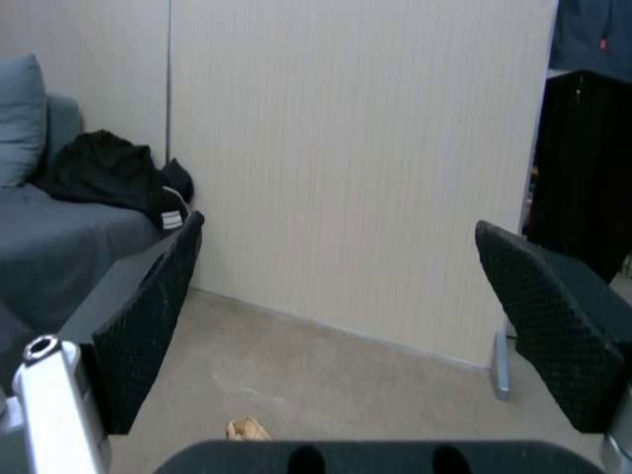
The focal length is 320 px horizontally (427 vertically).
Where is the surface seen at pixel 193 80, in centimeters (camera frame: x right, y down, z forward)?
(-47.6, -45.3, 123.3)

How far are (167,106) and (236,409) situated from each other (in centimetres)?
93.5

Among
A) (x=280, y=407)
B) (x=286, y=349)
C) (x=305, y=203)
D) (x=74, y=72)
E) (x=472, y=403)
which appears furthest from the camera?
(x=74, y=72)

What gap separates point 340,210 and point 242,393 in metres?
0.568

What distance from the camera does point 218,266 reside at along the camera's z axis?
1312mm

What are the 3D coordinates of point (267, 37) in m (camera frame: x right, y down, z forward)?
(-0.177, -0.538, 1.147)

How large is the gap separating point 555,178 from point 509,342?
525 millimetres

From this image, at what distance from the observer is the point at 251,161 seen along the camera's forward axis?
122.1 cm

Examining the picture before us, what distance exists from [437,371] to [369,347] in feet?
0.744

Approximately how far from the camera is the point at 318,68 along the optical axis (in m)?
1.120

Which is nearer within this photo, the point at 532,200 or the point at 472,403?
the point at 472,403

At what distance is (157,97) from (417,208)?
104.7 centimetres

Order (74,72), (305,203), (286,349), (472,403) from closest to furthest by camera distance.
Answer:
(472,403) < (286,349) < (305,203) < (74,72)

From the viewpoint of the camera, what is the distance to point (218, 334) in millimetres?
1087

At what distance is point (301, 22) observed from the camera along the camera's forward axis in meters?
1.113

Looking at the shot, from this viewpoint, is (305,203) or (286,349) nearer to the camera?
(286,349)

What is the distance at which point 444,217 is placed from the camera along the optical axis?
108.5 cm

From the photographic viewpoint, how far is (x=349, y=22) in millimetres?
1079

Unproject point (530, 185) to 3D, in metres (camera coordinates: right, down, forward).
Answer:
(0.722, -0.134, 1.082)

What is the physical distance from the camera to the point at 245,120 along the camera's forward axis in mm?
1204

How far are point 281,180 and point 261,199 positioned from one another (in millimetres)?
99

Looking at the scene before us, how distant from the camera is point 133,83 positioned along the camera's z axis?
1288 mm

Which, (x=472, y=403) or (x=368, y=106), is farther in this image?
(x=368, y=106)
